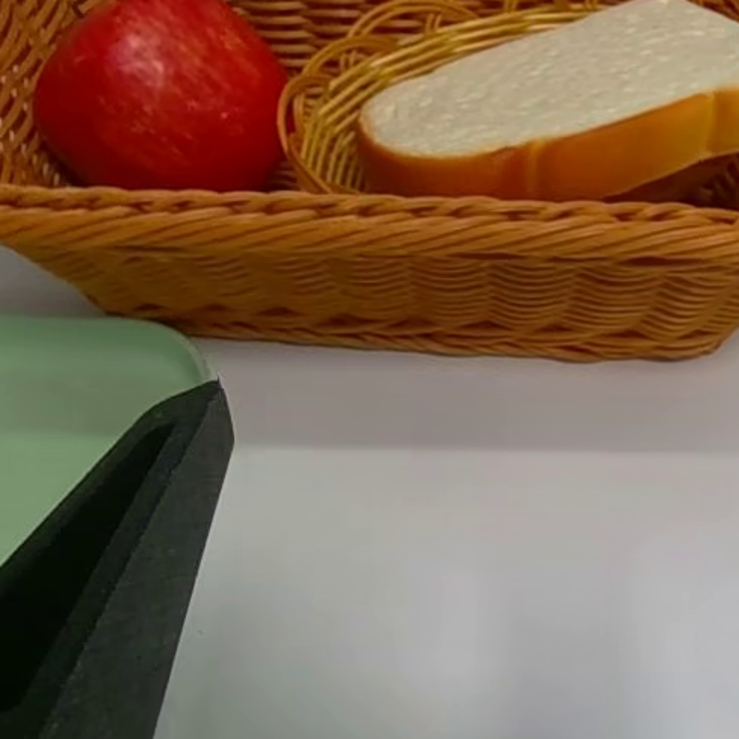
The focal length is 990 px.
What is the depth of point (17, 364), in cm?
33.7
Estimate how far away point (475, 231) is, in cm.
26.2
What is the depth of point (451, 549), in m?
0.31
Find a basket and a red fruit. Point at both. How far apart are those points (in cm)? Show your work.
Basket: at (404, 272), depth: about 29.5 cm
Red fruit: at (162, 80), depth: about 29.8 cm
Offset in the image plane: about 9.5 cm
Depth offset = 29.8 - 29.5 = 0.3 cm
Total distance = sqrt(offset in the image plane^2 + depth offset^2) = sqrt(9.5^2 + 0.3^2) = 9.5 cm
